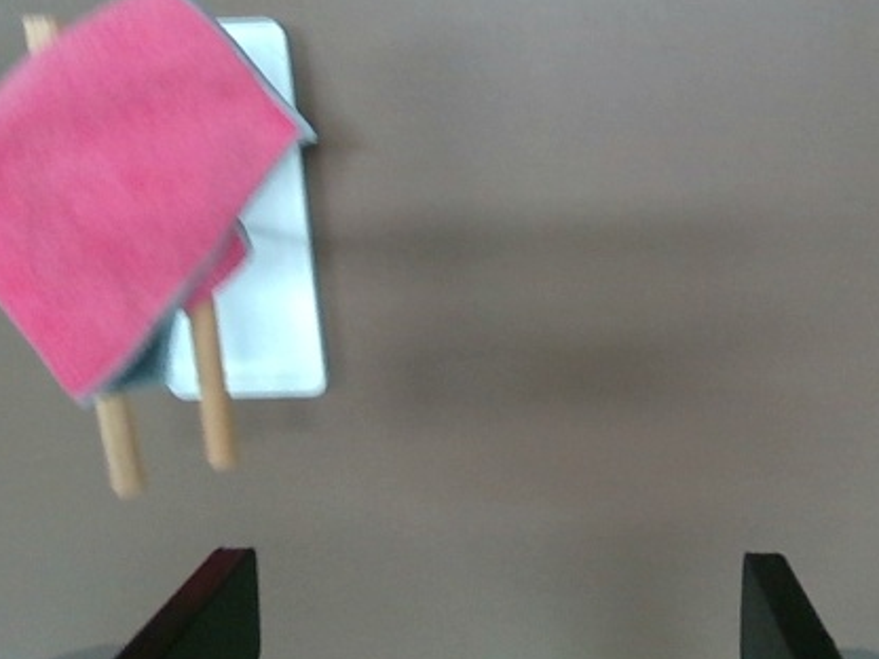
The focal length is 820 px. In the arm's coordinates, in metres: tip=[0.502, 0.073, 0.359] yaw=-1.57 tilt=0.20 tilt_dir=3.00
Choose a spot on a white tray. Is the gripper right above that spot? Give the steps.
White tray: pixel (265, 303)
Going straight down, the gripper lands at: (555, 192)
Gap right in the image ≈ -0.189 m
Gap up in the image ≈ -0.069 m
Image right, in the arm's axes = (cos(yaw), sin(yaw)) = (cos(-1.57), sin(-1.57)) = (0.001, -1.000)
Image up, in the arm's axes = (-sin(yaw), cos(yaw)) = (1.000, 0.001)
Move = gap right × image right + gap up × image up = -0.189 × (0.001, -1.000) + (-0.069) × (1.000, 0.001) = (-0.069, 0.189) m
New position = tip + move = (0.502, 0.073) + (-0.069, 0.189) = (0.433, 0.262) m
Length of the move = √((-0.069)² + 0.189²) = 0.201 m
Lined up (within 0.02 m)? 0.201 ≥ 0.02, so no
